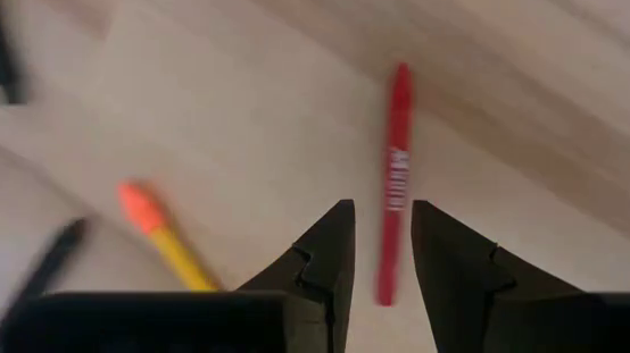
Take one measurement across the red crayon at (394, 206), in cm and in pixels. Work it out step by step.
Physical size ≈ 9.1 cm
Edges: (388, 305), (403, 63)
Apparent size = √((403 - 388)² + (305 - 63)²) = 242 px
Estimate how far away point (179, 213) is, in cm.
15.4
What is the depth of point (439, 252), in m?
0.08
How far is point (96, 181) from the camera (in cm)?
15.9
